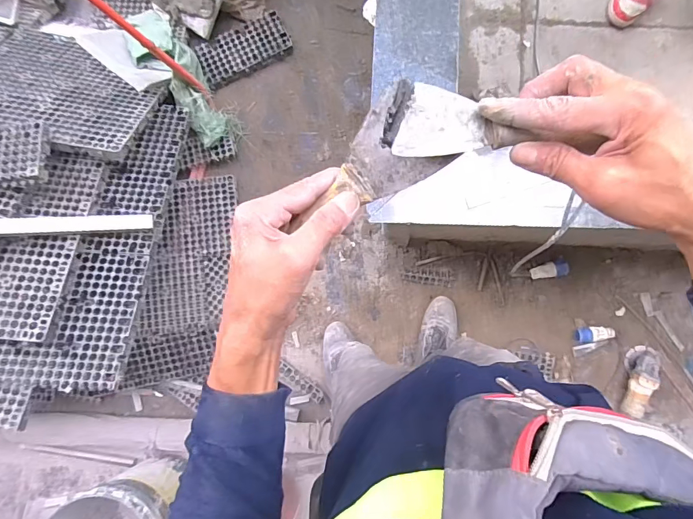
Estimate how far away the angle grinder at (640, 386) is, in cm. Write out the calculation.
Edges: (645, 345), (637, 419)
Physical size ≈ 24.1 cm
Size in the image = √((645 - 637)² + (419 - 345)²) = 74 px
Focal length ≈ 410 px
Depth = focal length · physical size / size in the image = 410 · 24.1 / 74 = 133.5 cm
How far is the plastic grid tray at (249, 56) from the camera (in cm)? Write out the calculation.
Edges: (202, 70), (286, 30)
Physical size ≈ 33.4 cm
Size in the image = √((286 - 202)² + (70 - 30)²) = 93 px
Depth = focal length · physical size / size in the image = 410 · 33.4 / 93 = 147.2 cm
